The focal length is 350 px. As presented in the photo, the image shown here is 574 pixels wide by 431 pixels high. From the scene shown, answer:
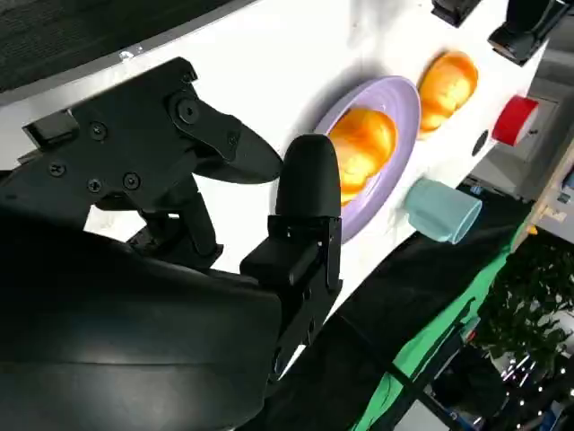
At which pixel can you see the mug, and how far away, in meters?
(439, 211), 0.527 meters

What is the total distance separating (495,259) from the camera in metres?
1.057

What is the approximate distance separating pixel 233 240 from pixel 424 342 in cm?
87.6

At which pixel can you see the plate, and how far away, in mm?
(404,94), 355 mm

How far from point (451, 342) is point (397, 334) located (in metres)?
0.574

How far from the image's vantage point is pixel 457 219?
510 millimetres

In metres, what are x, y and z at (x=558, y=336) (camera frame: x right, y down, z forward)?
(2.710, 1.173, 3.477)

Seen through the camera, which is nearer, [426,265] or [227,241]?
[227,241]

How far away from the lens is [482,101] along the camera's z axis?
58.9 centimetres

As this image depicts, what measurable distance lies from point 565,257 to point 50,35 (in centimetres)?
396.4

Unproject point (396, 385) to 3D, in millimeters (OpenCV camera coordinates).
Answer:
(300, 456, 956)

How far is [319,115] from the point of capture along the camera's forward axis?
30.6cm

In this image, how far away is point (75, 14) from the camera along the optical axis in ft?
2.432

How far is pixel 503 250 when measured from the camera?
3.528ft

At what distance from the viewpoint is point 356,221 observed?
430mm

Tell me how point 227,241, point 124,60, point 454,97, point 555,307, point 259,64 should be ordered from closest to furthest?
point 124,60, point 259,64, point 227,241, point 454,97, point 555,307

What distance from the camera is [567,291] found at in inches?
129.21

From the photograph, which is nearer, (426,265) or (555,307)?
(426,265)

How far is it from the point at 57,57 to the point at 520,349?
14.700 ft
